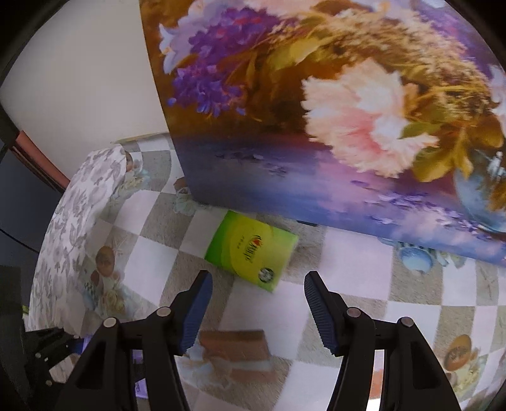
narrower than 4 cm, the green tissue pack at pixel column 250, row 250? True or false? False.
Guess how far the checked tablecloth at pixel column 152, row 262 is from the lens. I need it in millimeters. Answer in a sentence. The checked tablecloth at pixel column 152, row 262 sits 187 mm from the camera.
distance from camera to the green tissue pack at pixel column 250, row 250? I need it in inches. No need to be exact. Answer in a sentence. Seen from the camera, the green tissue pack at pixel column 250, row 250 lies at a depth of 6 in.
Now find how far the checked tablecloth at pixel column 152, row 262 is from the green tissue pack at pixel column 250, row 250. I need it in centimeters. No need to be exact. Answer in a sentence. The segment joining the green tissue pack at pixel column 250, row 250 and the checked tablecloth at pixel column 152, row 262 has a length of 12 cm.
